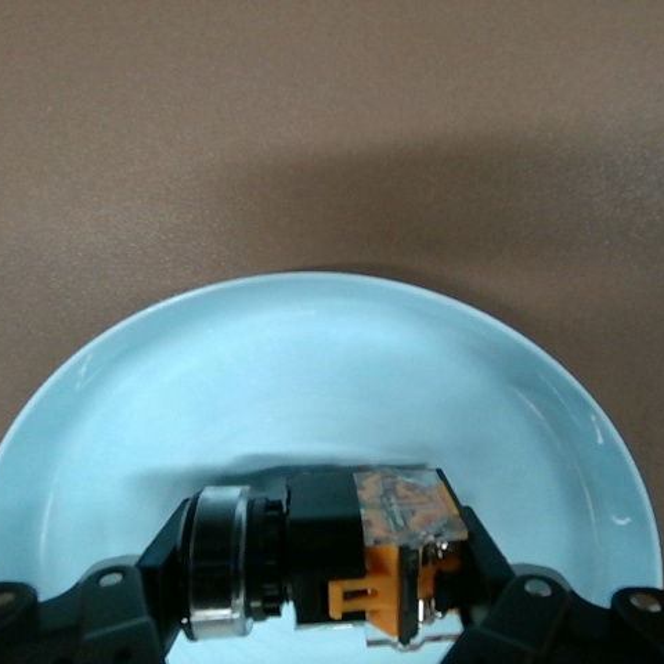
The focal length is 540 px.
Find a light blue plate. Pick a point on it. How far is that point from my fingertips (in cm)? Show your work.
Where the fingertips would meet: at (328, 540), depth ≈ 16.4 cm
Light blue plate: at (257, 372), depth ≈ 13.9 cm
Forward = object depth - fingertip depth = 13.9 - 16.4 = -2.5 cm
Right of the fingertips ≈ -1.7 cm
Down from the fingertips ≈ -5.3 cm
Straight-line distance = √(forward² + right² + down²) = √((-2.5)² + (-1.7)² + (-5.3)²) = 6.1 cm
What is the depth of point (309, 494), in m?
0.131
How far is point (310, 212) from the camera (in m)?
0.142
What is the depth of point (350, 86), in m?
0.136
